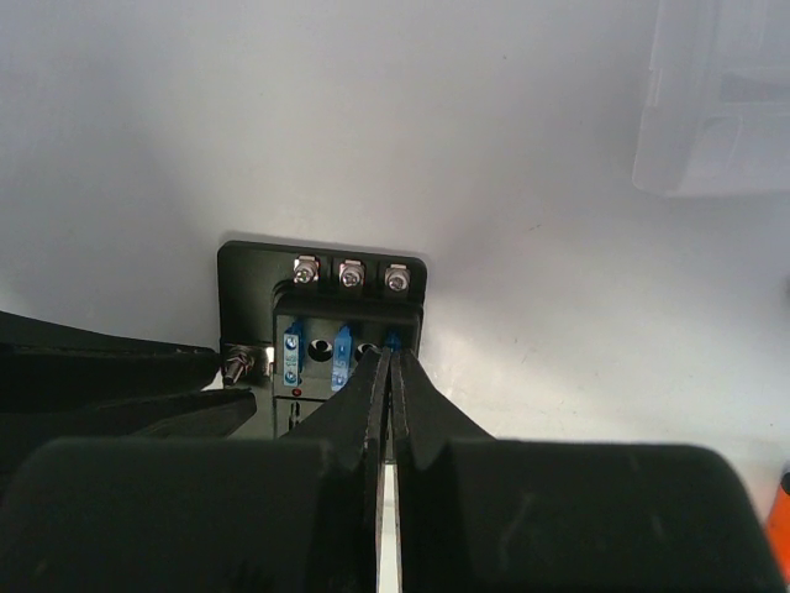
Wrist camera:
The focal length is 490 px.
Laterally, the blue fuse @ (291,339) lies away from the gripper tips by 2.9 cm to the left.
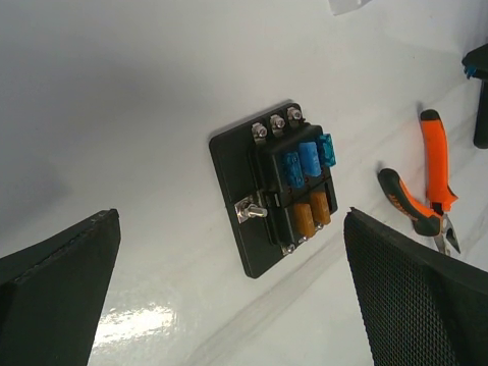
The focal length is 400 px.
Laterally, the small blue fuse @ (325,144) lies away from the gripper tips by 6.0 cm to the right.
